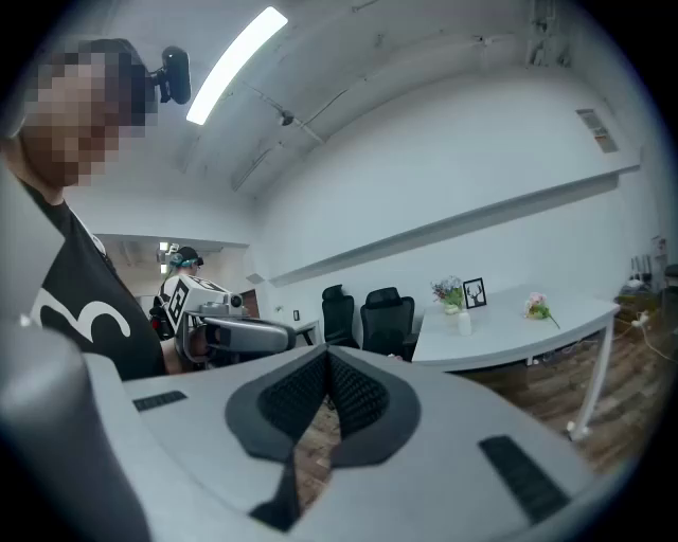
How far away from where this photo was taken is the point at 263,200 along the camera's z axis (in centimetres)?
260.4

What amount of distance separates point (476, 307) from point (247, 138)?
305.6 centimetres

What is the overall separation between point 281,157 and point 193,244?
5.927ft

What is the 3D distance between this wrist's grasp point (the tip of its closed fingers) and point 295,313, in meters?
2.406

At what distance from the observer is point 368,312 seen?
1.490m

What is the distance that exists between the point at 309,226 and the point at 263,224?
3.639ft

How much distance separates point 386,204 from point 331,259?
85.9 cm

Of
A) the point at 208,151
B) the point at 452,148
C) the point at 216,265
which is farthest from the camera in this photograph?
the point at 216,265

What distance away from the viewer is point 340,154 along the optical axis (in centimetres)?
171.2

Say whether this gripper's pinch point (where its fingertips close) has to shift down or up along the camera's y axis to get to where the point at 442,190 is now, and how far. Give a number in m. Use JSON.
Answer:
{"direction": "up", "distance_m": 0.748}

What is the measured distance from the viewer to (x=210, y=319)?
16.0cm

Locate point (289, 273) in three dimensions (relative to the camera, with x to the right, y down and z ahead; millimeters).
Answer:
(-620, 50, 2252)

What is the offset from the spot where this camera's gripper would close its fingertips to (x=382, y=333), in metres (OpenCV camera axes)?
(0.444, 0.506, 1.205)

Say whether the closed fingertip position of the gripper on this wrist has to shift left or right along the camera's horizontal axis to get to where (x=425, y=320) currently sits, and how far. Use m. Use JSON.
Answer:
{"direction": "right", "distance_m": 0.666}

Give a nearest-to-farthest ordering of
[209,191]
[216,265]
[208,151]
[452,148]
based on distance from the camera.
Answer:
[452,148] → [208,151] → [209,191] → [216,265]

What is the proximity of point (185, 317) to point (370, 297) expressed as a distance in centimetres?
145.7

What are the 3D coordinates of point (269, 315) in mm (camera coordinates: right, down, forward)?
(-1068, 775, 2548)

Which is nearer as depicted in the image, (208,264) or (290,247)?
(290,247)

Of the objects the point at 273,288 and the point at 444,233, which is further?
the point at 273,288

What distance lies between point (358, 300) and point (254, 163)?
2.414 meters

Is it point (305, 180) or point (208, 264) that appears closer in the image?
point (305, 180)

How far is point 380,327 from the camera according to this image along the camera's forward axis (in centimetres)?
135.2

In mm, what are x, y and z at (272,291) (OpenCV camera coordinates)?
(-1019, 365, 2608)

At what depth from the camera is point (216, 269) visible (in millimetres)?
3909

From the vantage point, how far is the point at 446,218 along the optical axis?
1154 millimetres

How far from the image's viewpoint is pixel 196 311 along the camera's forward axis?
0.171 meters

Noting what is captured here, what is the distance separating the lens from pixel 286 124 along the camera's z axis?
1.279m
